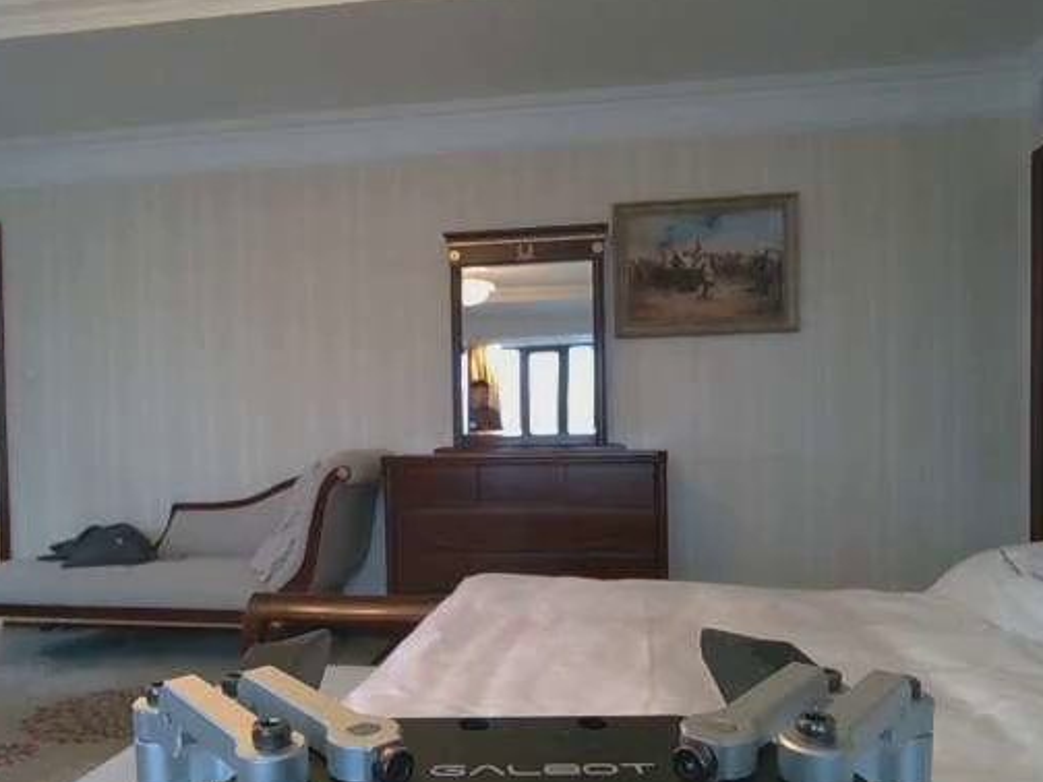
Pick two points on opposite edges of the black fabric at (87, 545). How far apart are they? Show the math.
Physical size ≈ 44.4 cm
Edges: (50, 548), (151, 542)
Size in the image = √((151 − 50)² + (548 − 542)²) = 101 px
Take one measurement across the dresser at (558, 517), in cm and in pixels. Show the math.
Physical size ≈ 109.0 cm
Edges: (385, 524), (664, 514)
Size in the image = √((664 − 385)² + (524 − 514)²) = 279 px
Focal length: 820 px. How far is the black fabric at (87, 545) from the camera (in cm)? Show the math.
Depth = focal length × physical size / size in the image = 820 × 44.4 / 101 = 360.5 cm
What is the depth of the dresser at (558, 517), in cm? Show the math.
Depth = focal length × physical size / size in the image = 820 × 109.0 / 279 = 320.4 cm
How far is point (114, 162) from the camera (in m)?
3.816
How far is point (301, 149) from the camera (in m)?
3.689
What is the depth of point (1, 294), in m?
3.927
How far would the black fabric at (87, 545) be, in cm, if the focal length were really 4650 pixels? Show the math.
Depth = focal length × physical size / size in the image = 4650 × 44.4 / 101 = 2044.2 cm
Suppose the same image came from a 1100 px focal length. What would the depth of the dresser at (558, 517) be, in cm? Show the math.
Depth = focal length × physical size / size in the image = 1100 × 109.0 / 279 = 429.7 cm
